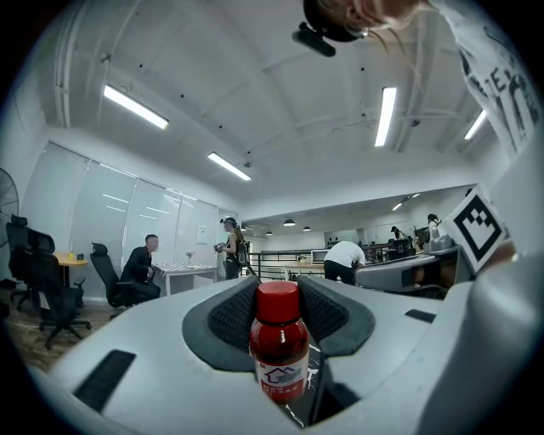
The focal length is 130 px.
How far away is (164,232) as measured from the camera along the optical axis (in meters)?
2.244

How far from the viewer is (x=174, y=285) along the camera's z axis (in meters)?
2.143

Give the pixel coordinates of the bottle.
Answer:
[278, 348]

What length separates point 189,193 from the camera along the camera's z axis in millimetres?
2885

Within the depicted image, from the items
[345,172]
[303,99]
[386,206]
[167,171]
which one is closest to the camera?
[303,99]

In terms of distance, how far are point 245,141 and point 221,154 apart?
28.82 inches

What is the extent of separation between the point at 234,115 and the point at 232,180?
7.520 ft

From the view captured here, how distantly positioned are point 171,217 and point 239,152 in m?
2.334

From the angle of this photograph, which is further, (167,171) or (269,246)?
(269,246)

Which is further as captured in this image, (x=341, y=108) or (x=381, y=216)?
(x=381, y=216)

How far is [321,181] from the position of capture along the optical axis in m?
3.498

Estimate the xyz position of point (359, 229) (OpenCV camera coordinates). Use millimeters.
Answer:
(3832, 640, 5275)

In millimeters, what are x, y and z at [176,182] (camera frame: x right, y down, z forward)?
(-2389, -813, 2585)

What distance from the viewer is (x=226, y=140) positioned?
272.6cm

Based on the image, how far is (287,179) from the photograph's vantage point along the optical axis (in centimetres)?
402.1

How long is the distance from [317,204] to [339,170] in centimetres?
118.3

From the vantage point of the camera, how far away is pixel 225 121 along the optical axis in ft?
7.816

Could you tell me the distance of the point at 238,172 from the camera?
9.301 feet
